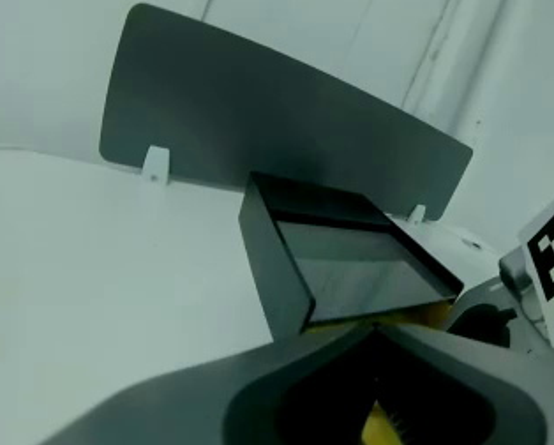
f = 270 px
lens-to-grey partition seen at (284,113) distance: 43.2 centimeters
3D dist the grey partition seen at (284,113) to the spot at pixel (251,165): 10.5 centimeters
nearest pick (the spot at pixel (480,52), the spot at pixel (426,11)): the spot at pixel (426,11)
the spot at pixel (479,189) camera distance: 72.7 centimeters
measured depth of the spot at pixel (251,165): 47.2 centimeters
